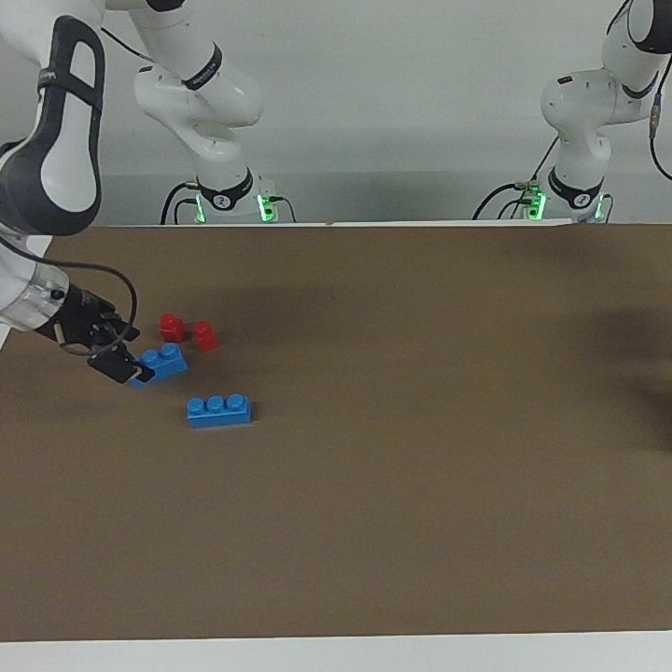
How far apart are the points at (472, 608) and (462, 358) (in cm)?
41.7
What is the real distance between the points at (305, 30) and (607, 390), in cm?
121.4
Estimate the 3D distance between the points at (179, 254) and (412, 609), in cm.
82.0
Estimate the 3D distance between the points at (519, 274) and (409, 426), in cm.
41.0
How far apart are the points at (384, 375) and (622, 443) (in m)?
0.418
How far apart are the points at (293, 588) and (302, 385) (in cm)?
33.4
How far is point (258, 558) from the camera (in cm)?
83.9
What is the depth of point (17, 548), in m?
0.839
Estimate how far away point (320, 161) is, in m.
1.861
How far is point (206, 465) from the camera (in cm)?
91.8
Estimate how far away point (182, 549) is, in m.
0.842
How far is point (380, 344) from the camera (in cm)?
106.1
